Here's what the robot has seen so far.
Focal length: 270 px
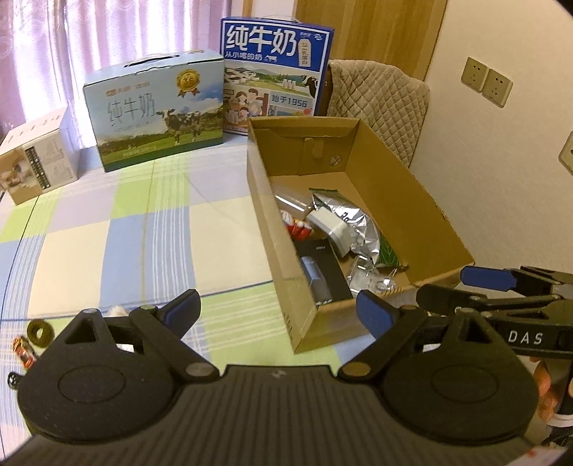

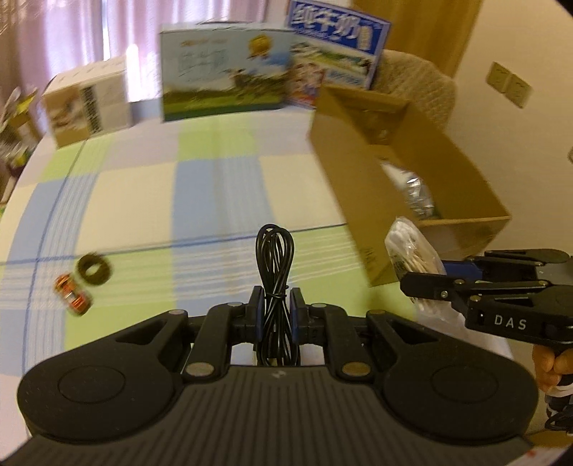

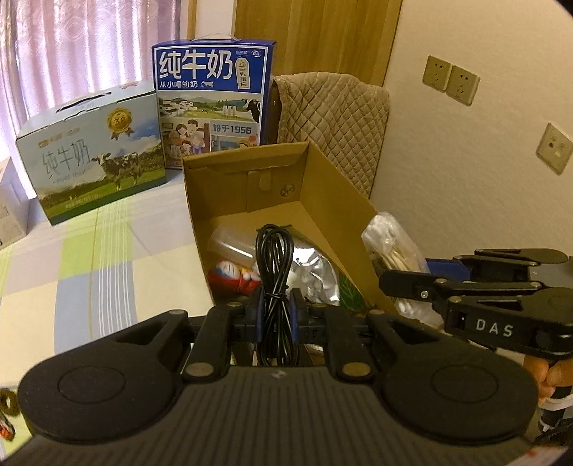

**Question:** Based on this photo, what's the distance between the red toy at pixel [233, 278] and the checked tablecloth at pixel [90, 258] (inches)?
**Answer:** 10.2

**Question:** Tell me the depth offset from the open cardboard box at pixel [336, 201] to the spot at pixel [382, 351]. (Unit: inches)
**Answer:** -12.6

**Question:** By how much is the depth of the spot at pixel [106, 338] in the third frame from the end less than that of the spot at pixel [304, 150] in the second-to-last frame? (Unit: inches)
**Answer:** 17.2

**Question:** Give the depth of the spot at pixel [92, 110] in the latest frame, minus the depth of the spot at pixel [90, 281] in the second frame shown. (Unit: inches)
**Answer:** 2.4

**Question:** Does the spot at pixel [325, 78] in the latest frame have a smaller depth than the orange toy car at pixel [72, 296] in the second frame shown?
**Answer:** no

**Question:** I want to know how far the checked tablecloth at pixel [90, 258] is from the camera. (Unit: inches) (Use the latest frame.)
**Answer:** 14.3

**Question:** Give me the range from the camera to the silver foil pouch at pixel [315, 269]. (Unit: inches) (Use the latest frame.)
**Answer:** 13.9

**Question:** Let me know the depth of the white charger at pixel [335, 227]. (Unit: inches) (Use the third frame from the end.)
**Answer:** 13.6

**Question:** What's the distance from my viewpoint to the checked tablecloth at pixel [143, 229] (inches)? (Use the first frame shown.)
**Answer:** 15.5

